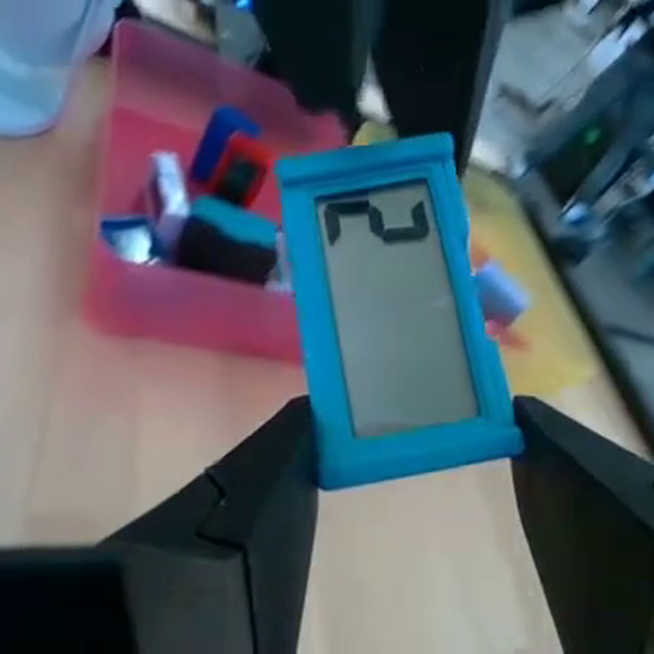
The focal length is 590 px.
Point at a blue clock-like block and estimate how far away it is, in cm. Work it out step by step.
Position in the image: (415, 160)
Opposite edges: (366, 148), (422, 470)
Apparent size = √((422 - 366)² + (470 - 148)²) = 327 px
Actual size ≈ 6.1 cm
Depth = focal length · actual size / apparent size = 590 · 6.1 / 327 = 11.0 cm
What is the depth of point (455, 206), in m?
0.110
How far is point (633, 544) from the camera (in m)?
0.065
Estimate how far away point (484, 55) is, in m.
0.148
